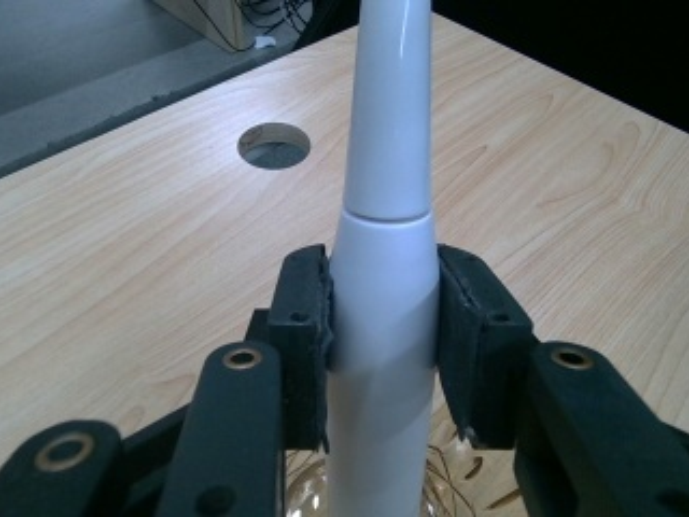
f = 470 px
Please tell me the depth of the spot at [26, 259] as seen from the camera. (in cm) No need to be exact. 25 cm
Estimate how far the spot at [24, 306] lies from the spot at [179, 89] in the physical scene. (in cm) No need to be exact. 128 cm
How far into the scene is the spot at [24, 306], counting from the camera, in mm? 229 mm
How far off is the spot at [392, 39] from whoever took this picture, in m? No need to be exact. 0.08 m
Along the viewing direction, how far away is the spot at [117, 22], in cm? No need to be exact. 156 cm
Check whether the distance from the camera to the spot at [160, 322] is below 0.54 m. yep
